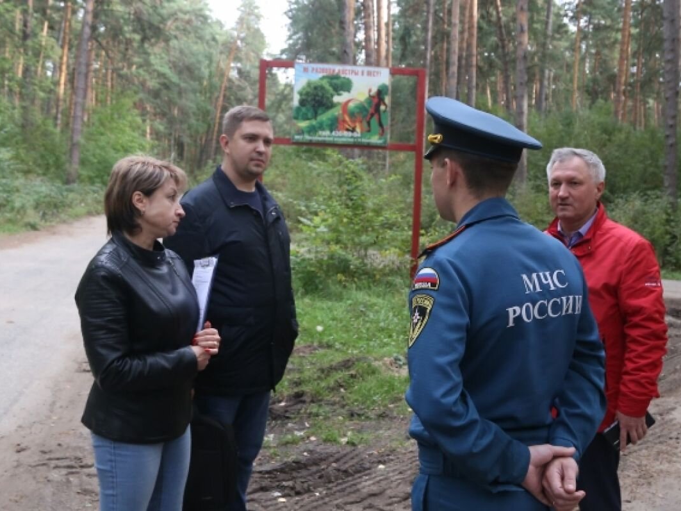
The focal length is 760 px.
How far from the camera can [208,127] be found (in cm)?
5983

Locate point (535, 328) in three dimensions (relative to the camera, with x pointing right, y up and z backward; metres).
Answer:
(0.54, -0.20, -2.11)

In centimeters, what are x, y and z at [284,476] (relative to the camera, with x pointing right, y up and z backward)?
(-38, -150, -517)

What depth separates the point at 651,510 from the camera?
464 cm

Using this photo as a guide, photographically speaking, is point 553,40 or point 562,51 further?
point 562,51

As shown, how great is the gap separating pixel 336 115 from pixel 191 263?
7173 millimetres

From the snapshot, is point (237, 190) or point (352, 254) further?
point (352, 254)

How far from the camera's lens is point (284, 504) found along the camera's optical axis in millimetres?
4713

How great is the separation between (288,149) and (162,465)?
29906mm

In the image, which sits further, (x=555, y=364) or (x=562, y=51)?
(x=562, y=51)

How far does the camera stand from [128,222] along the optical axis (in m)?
2.92

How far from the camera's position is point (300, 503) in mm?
4711

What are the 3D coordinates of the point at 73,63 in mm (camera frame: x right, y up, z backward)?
(-16278, 11741, -46573)

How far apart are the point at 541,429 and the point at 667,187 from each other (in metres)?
19.0

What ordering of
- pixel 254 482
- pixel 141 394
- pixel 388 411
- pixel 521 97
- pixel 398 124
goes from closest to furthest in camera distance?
pixel 141 394 < pixel 254 482 < pixel 388 411 < pixel 521 97 < pixel 398 124

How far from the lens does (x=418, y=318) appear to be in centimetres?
205

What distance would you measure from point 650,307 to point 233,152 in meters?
2.05

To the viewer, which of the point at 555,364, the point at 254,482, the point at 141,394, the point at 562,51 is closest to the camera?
the point at 555,364

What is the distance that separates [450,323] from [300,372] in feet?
18.9

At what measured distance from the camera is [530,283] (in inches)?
82.3

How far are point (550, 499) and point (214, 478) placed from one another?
1.75 metres

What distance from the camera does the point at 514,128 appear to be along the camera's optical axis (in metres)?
2.26

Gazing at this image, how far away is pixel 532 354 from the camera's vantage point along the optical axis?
211 cm
